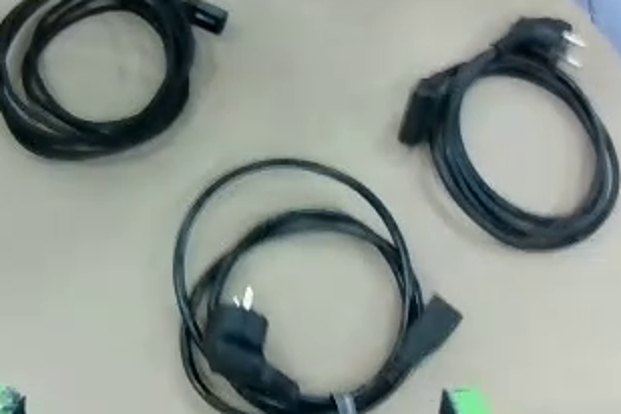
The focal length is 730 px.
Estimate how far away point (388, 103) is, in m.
0.49
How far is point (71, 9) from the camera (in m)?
0.49
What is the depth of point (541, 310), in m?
0.46
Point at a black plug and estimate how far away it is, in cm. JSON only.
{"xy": [238, 328], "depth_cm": 40.5}
